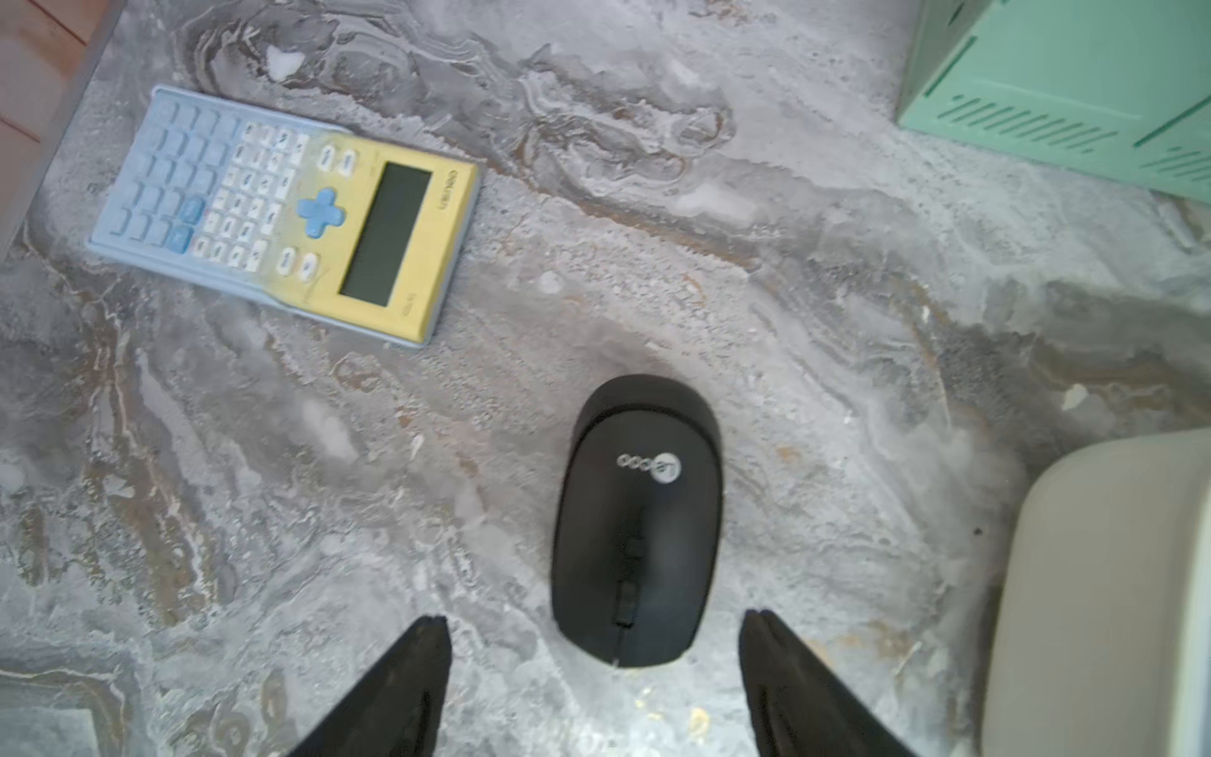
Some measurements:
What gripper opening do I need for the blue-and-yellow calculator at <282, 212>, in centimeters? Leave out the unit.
8.0
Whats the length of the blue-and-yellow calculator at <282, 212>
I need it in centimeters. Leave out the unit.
15.8
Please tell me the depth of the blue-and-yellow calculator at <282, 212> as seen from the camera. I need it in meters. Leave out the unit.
0.182
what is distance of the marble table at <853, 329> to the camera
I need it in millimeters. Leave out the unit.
176
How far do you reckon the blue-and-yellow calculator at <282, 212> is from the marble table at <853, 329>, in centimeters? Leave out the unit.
24.6
